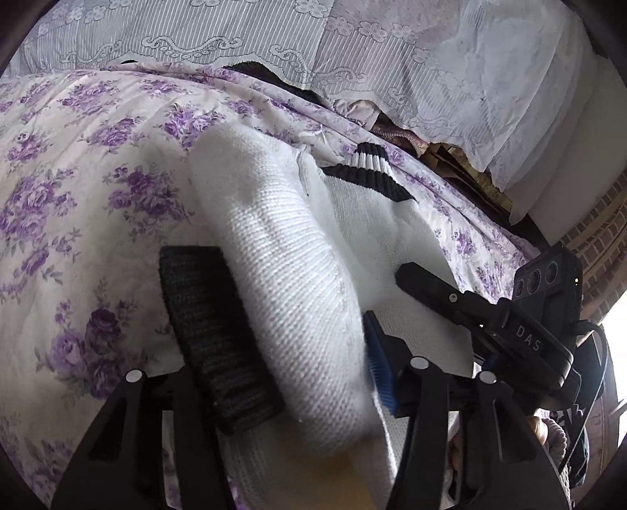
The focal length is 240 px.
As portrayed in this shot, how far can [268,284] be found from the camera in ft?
0.27

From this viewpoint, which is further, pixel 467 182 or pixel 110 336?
pixel 467 182

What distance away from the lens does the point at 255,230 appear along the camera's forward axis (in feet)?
0.28

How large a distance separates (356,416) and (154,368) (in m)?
0.09

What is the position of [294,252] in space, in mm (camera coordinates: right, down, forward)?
(-6, -2, 90)

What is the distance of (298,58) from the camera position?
308 mm

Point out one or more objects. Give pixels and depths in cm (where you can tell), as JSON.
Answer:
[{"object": "white knit garment", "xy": [282, 243], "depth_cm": 8.9}, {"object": "brick wall", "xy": [595, 235]}, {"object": "black ribbed cuff", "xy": [215, 334]}, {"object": "striped cuff", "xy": [368, 164], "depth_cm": 19.6}]

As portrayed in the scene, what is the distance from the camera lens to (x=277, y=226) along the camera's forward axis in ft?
0.29

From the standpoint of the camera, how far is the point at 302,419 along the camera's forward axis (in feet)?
0.23

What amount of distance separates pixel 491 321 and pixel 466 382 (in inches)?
2.02

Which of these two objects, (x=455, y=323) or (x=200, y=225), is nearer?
(x=455, y=323)

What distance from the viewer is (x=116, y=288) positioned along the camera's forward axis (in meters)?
0.09

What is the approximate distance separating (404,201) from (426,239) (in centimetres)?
3.9

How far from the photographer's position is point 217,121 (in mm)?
200

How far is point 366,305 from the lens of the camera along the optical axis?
13.0 cm

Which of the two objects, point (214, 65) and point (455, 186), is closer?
point (214, 65)

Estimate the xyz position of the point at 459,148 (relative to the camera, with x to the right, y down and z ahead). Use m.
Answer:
(0.340, -0.250, 0.431)

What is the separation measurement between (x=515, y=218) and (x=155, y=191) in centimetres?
100.2
